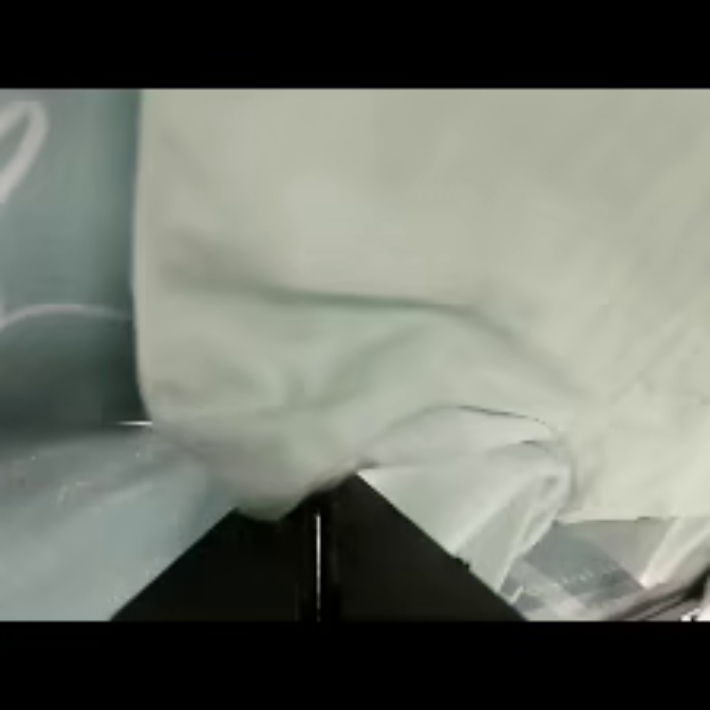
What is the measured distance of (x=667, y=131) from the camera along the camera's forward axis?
0.675 feet

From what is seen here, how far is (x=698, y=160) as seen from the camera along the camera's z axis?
8.90 inches

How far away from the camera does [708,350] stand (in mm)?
332
